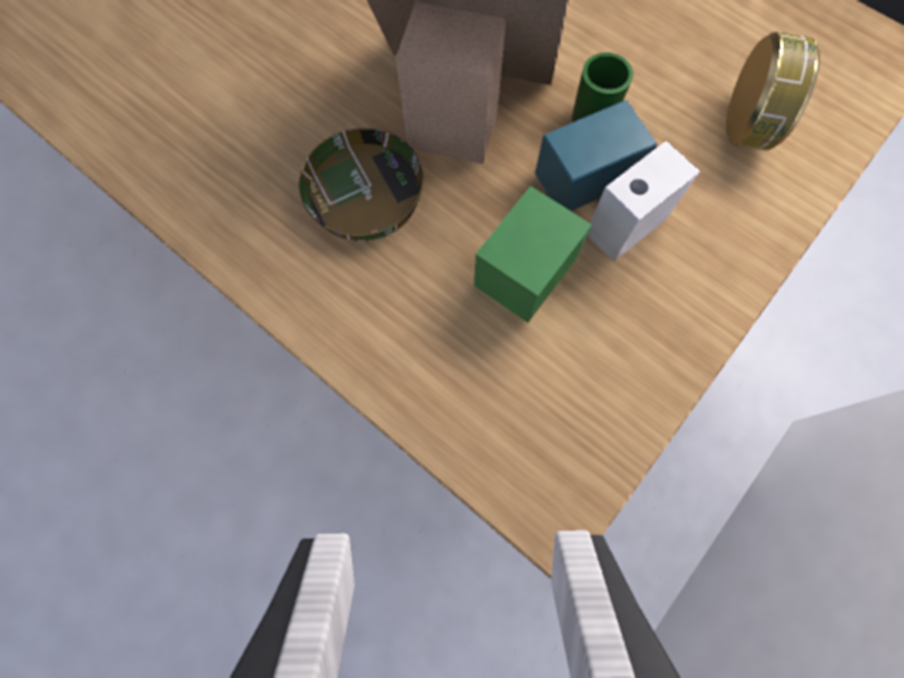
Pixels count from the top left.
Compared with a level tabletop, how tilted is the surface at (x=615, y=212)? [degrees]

90 degrees.

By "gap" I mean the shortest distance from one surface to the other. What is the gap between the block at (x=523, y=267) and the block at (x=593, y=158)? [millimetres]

26 millimeters.

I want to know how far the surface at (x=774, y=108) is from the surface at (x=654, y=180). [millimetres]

117 millimeters.

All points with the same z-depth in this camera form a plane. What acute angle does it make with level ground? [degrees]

18 degrees.

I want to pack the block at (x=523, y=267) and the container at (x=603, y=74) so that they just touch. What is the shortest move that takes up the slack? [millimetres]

104 millimeters.

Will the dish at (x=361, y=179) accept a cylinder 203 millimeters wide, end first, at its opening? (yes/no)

No.

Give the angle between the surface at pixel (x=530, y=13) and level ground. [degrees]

67 degrees.

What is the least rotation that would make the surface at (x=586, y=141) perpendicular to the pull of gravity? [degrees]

0 degrees.

